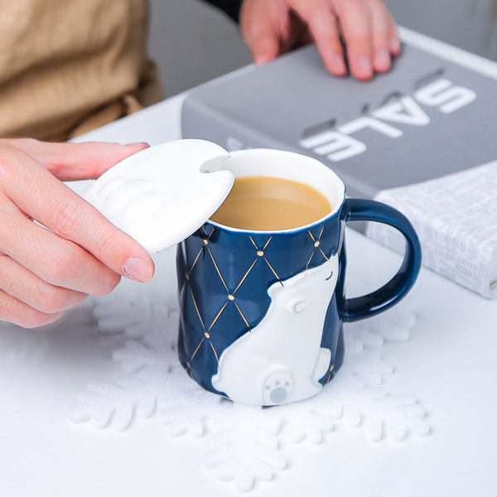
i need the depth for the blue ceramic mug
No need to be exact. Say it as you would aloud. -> fifty-five centimetres
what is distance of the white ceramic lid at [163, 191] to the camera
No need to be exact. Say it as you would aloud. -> fifty-six centimetres
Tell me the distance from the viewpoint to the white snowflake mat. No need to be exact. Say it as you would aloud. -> fifty-nine centimetres
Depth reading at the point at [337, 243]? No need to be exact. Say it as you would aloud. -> fifty-six centimetres
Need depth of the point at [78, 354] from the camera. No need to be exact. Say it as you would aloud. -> sixty-four centimetres
